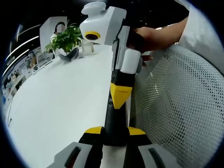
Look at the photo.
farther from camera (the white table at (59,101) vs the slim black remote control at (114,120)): the white table
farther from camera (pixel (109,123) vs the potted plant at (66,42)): the potted plant at (66,42)
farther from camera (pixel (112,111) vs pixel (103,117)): pixel (103,117)
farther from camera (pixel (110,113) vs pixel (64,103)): pixel (64,103)
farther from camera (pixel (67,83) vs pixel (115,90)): pixel (67,83)
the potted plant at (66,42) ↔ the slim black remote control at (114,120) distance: 65.1 centimeters
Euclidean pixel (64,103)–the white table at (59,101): 2.7 centimeters
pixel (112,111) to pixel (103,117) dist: 3.9 centimeters
